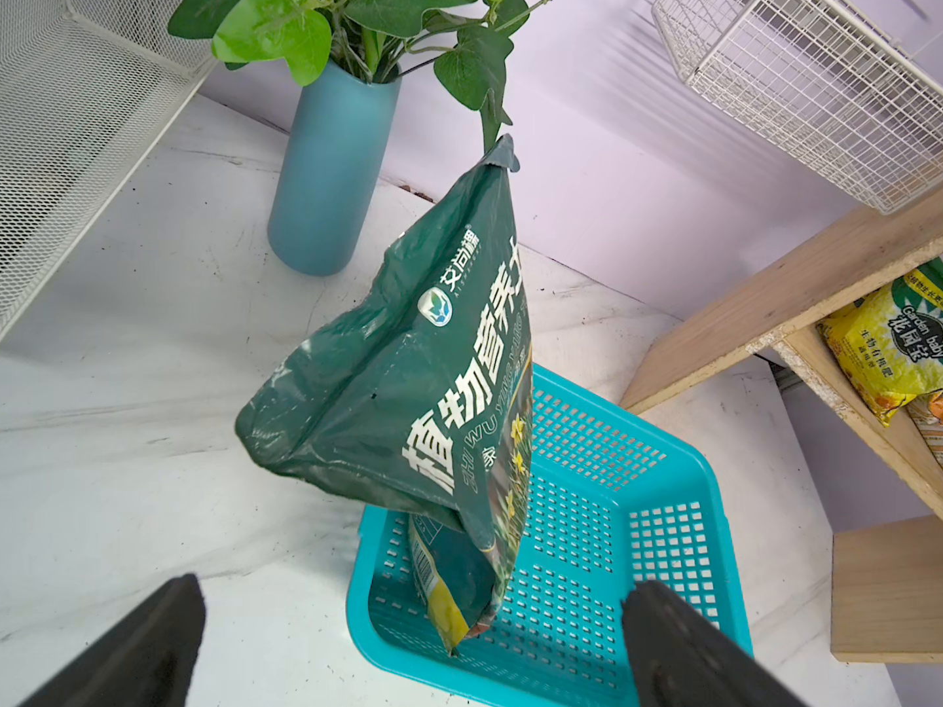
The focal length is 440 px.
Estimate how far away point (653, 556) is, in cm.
46.3
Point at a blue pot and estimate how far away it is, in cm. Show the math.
Location: (341, 129)
Endpoints: (284, 158), (375, 182)
Size in pixels = sqrt((375 - 284)^2 + (182 - 158)^2) = 94 px
True size ≈ 8.4 cm
Distance = focal length * true size / size in pixels = 440 * 8.4 / 94 = 39.3 cm
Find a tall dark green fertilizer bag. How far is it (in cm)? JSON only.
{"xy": [389, 413], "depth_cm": 16.6}
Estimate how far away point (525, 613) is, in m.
0.40
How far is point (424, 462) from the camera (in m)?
0.17
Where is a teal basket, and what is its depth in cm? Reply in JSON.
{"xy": [625, 514], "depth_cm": 50.2}
